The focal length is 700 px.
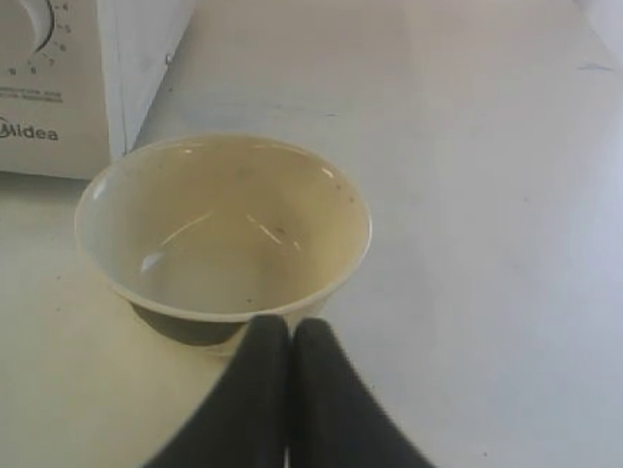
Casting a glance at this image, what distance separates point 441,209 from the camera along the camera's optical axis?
418mm

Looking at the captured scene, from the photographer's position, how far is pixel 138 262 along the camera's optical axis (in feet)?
1.147

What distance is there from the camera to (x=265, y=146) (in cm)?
36.2

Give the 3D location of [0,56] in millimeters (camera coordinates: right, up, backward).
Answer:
(-145, 83, -322)

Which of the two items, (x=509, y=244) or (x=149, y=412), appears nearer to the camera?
(x=149, y=412)

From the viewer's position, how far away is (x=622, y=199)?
0.440 m

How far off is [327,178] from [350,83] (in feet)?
0.654

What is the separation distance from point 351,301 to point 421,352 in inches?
1.70

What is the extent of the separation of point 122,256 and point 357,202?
0.114 meters

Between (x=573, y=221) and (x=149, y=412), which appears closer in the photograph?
(x=149, y=412)

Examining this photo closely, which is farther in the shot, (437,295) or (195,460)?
(437,295)

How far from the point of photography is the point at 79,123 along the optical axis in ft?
1.193

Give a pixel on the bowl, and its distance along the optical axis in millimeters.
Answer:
(224, 232), 377 millimeters

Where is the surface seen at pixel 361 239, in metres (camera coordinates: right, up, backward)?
(0.022, -0.002, -0.308)

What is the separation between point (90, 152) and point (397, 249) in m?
0.175

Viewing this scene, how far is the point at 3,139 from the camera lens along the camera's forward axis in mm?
369

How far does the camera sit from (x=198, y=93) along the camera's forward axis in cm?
49.7

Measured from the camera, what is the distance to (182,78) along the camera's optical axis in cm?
51.1
